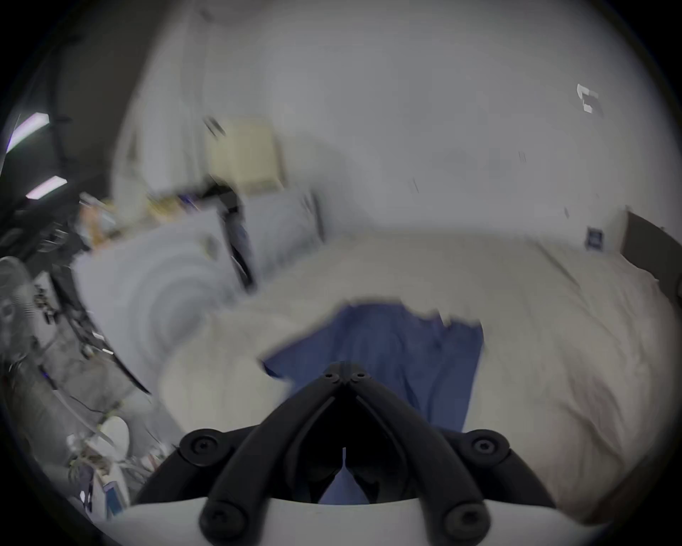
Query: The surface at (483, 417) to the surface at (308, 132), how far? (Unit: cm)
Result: about 150 centimeters
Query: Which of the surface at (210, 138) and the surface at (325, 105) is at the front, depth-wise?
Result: the surface at (210, 138)
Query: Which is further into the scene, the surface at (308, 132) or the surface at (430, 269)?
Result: the surface at (308, 132)
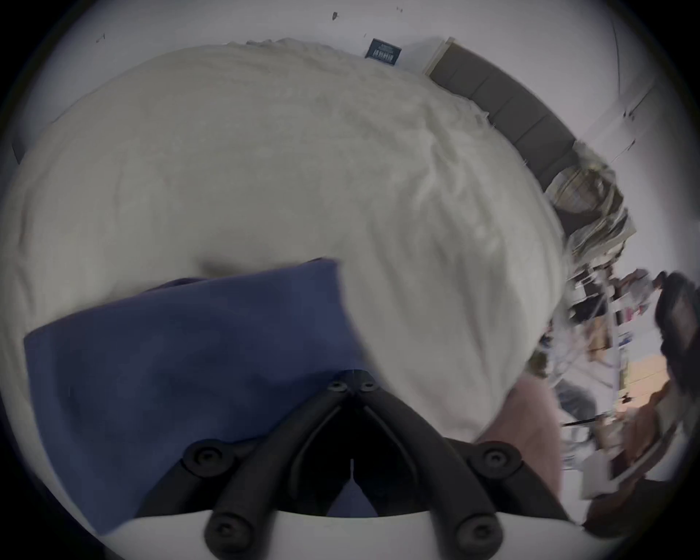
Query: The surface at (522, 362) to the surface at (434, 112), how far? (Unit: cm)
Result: about 51 centimeters
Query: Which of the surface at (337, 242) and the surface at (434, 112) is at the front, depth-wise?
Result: the surface at (337, 242)
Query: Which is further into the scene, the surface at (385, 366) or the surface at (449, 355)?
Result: the surface at (449, 355)
